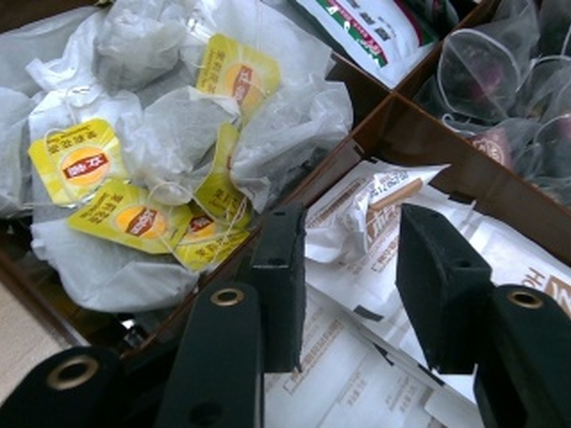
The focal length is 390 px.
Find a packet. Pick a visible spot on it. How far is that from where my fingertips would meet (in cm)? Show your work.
Where the fingertips would meet: pixel (349, 236), depth ≈ 11.2 cm
Packet: pixel (120, 218), depth ≈ 12.4 cm
Forward = object depth - fingertip depth = 12.4 - 11.2 = 1.2 cm
Right of the fingertips ≈ -7.3 cm
Down from the fingertips ≈ -0.5 cm
Straight-line distance = sqrt(forward^2 + right^2 + down^2) = sqrt(1.2^2 + (-7.3)^2 + (-0.5)^2) = 7.4 cm
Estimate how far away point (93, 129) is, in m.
0.14
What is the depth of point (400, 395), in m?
0.13
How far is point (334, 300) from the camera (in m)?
0.13
